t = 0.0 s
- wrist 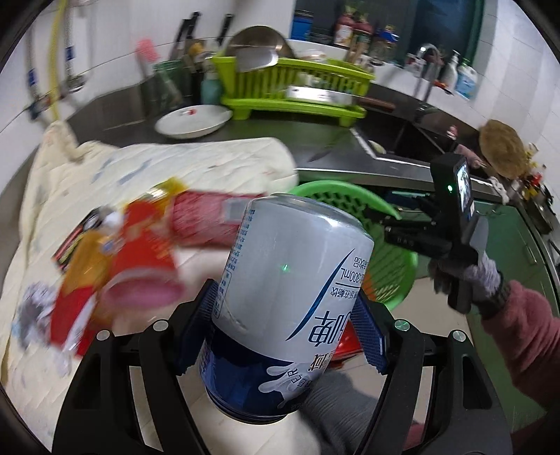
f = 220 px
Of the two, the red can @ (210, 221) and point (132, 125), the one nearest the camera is the red can @ (210, 221).
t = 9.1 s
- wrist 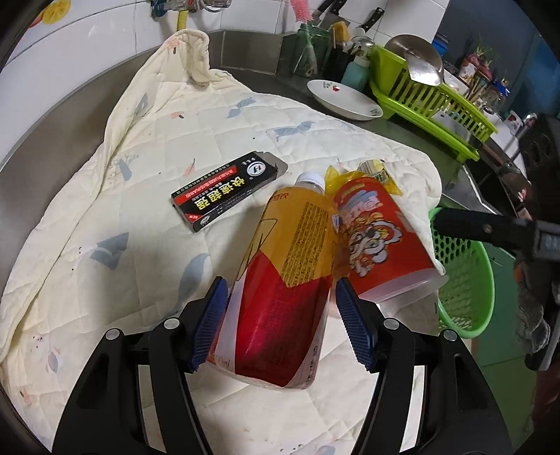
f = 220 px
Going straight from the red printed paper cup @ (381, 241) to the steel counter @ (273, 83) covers 476 mm.
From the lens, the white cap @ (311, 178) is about 198 mm away.
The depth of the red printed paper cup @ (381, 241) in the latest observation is 141 mm.
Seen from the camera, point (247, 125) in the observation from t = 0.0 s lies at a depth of 490 mm.
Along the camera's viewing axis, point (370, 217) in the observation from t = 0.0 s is 282 mm out.
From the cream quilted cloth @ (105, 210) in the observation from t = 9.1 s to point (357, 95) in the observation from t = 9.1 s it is 576 mm.
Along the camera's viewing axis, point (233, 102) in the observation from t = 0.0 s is 455 mm out.
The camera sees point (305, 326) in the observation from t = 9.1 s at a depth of 108 mm.
